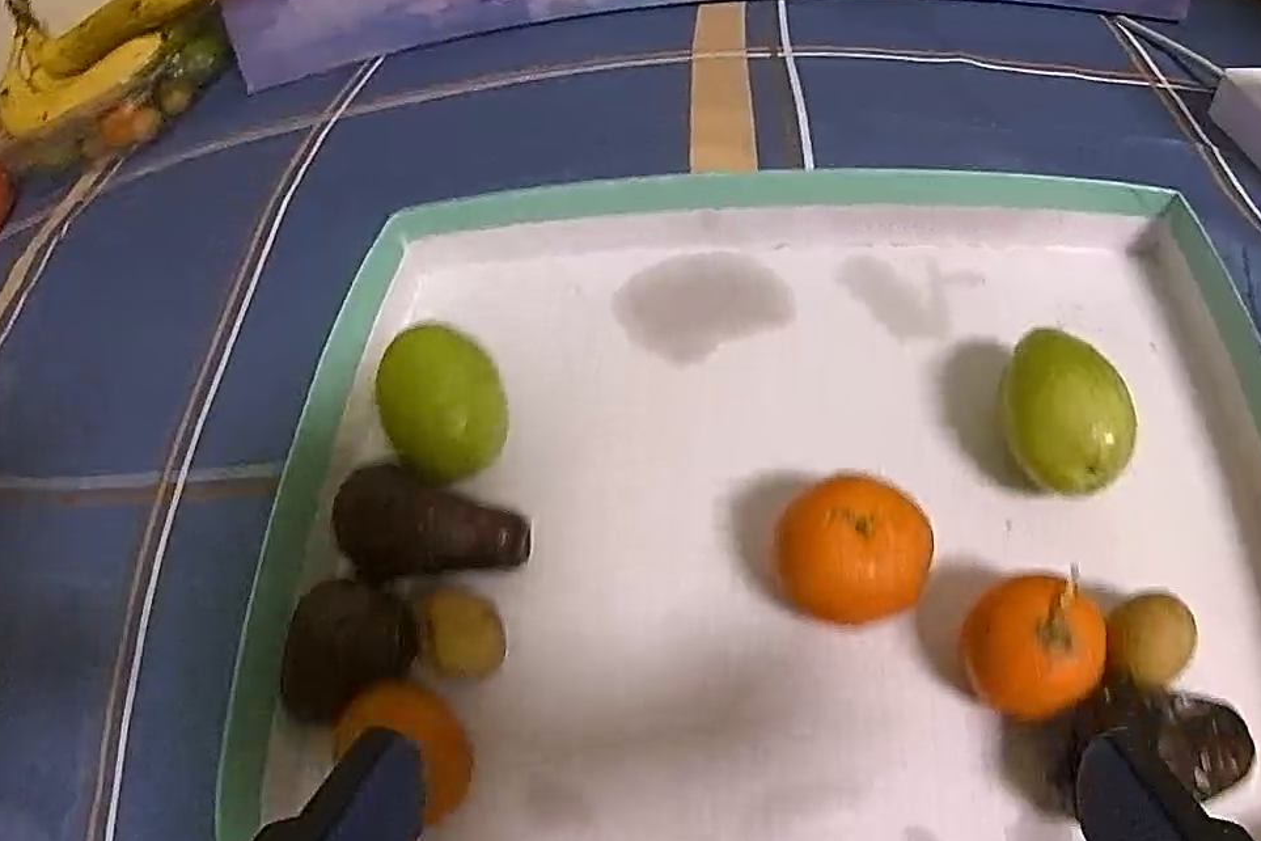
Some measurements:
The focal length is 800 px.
Input: Which way, right or left, should you tell someone standing behind the camera and facing the same way to turn so the smooth green fruit @ (1066, 409) is straight ahead?
Output: right
Input: If this photo were flipped upside down, would the orange @ (855, 539) appear above the smooth green fruit @ (1066, 409)?
Output: yes
Input: Hooking the orange @ (855, 539) and towing it leftward across the picture would take it which way, toward the centre or away from the centre?
Output: toward the centre
Input: Passing an item from the spot of the orange @ (855, 539) to the spot of the smooth green fruit @ (1066, 409), which image direction does it move: right or left?
Output: right
